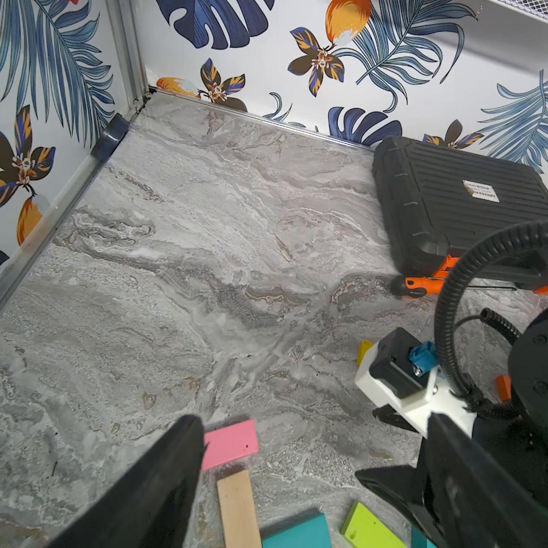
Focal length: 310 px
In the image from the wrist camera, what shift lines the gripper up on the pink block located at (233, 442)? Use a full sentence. Aligning the claw with the pink block located at (233, 442) in the tool frame takes 83 millimetres left and 201 millimetres down.
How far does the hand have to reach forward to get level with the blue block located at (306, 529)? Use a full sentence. The along-axis distance from the fingertips to the blue block located at (306, 529) works out to 85 millimetres.
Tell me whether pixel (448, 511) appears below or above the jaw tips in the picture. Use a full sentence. In the picture, pixel (448, 511) is below the jaw tips.
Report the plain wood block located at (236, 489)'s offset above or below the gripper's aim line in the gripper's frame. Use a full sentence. In gripper coordinates, the vertical correction needed to align with the plain wood block located at (236, 489) is 223 millimetres down.
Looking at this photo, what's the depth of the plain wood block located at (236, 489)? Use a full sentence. The image puts the plain wood block located at (236, 489) at a depth of 287 millimetres.
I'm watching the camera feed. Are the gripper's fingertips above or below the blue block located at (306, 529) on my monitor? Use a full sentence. The gripper's fingertips appear above the blue block located at (306, 529) in the photo.
